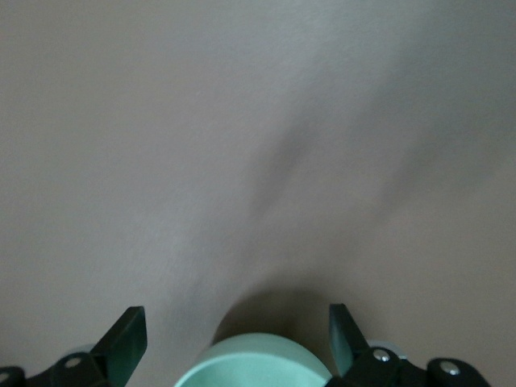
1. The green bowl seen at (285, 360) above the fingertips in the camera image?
no
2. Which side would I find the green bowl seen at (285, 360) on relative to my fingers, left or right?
right
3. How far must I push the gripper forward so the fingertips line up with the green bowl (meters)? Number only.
0.029
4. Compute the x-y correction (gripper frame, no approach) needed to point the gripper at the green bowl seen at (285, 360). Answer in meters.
0.028 to the right, 0.050 down
